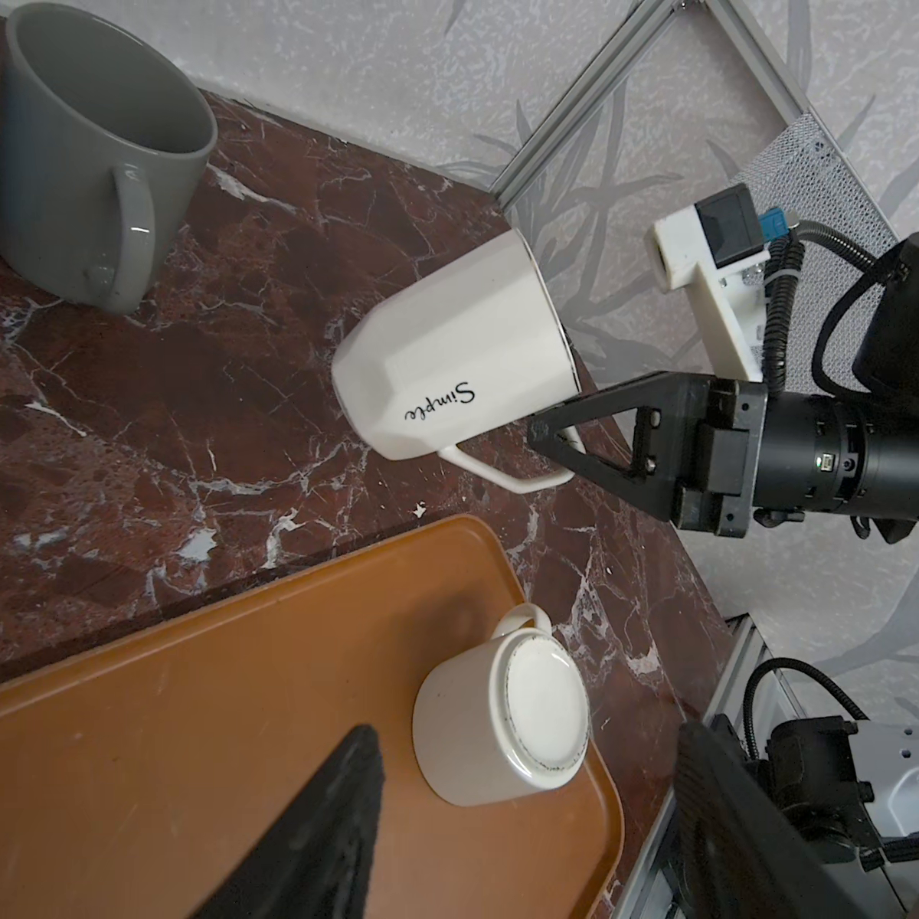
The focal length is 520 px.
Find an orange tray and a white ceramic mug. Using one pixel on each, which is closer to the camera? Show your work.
Orange tray: at (84, 793), depth ≈ 21.3 cm
White ceramic mug: at (503, 716), depth ≈ 27.9 cm
Depths: 21.3 < 27.9
Closer to the camera: orange tray
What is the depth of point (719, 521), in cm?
22.7
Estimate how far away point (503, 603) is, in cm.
42.6
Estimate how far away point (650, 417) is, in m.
0.24
